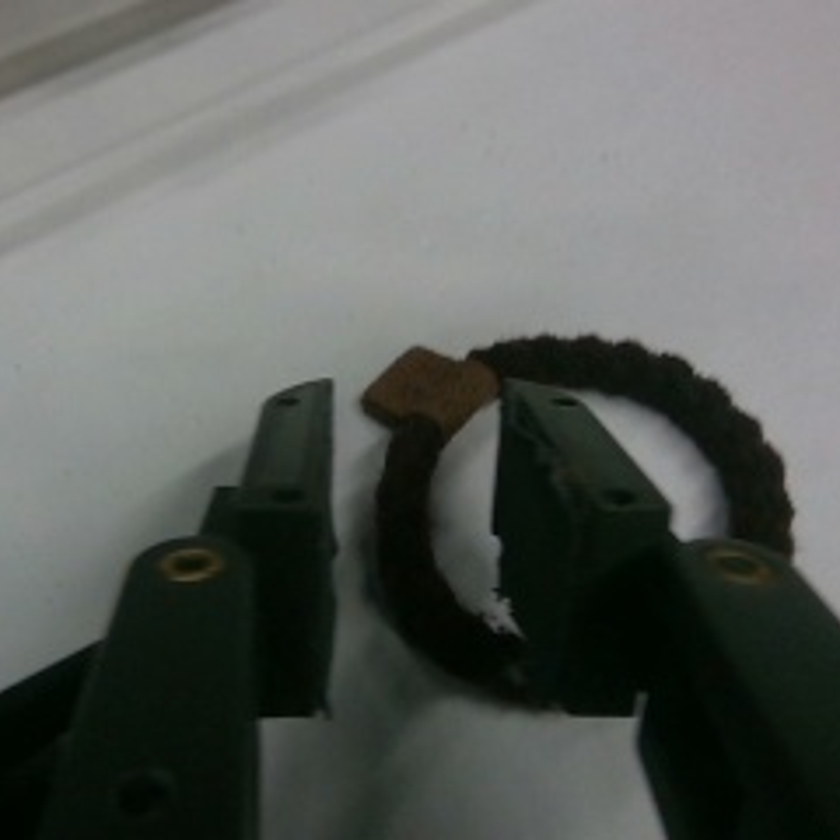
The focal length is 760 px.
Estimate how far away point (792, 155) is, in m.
0.157
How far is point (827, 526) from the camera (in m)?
0.120
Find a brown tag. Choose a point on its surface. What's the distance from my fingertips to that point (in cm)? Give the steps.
Where the fingertips would meet: pixel (411, 470), depth ≈ 11.4 cm
Brown tag: pixel (432, 386), depth ≈ 12.9 cm
Forward = object depth - fingertip depth = 12.9 - 11.4 = 1.5 cm
Right of the fingertips ≈ 0.5 cm
Down from the fingertips ≈ -1.3 cm
Straight-line distance = sqrt(forward^2 + right^2 + down^2) = sqrt(1.5^2 + 0.5^2 + (-1.3)^2) = 2.0 cm
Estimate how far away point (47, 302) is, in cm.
13.9
